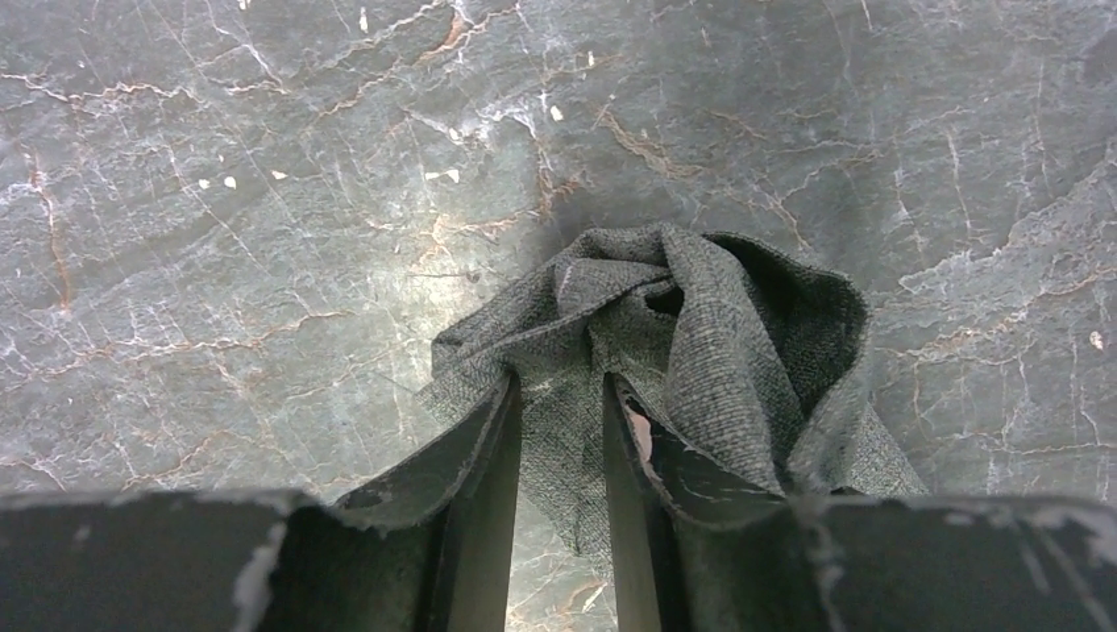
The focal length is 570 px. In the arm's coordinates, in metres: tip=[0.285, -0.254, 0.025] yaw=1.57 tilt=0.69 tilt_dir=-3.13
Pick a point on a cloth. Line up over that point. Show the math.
Cloth: pixel (750, 361)
Spot straight below the gripper: (560, 388)
Error right in the picture ≈ 0.040 m
Error up in the picture ≈ 0.016 m
Picture right, in the arm's axes = (cos(yaw), sin(yaw)) = (cos(1.57), sin(1.57)) = (0.001, 1.000)
Picture up, in the arm's axes = (-sin(yaw), cos(yaw)) = (-1.000, 0.001)
Move = error right · picture right + error up · picture up = 0.040 · (0.001, 1.000) + 0.016 · (-1.000, 0.001) = (-0.016, 0.040) m
Goal = tip + move = (0.285, -0.254) + (-0.016, 0.040) = (0.269, -0.214) m
Distance to move = √((-0.016)² + 0.040²) = 0.043 m
Lined up before moving (within 0.02 m)? 0.043 ≥ 0.02, so no
